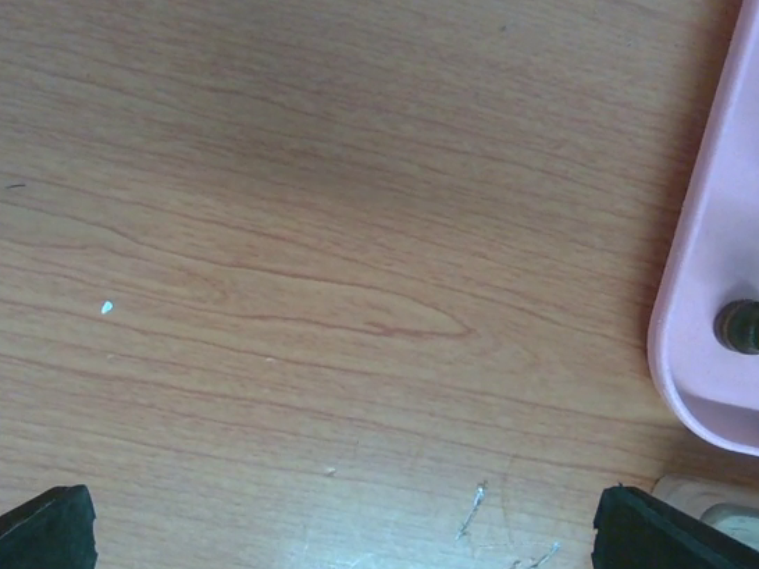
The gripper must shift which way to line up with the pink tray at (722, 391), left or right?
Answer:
right
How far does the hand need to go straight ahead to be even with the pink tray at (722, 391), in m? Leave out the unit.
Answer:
0.074
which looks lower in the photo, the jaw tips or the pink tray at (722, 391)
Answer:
the jaw tips
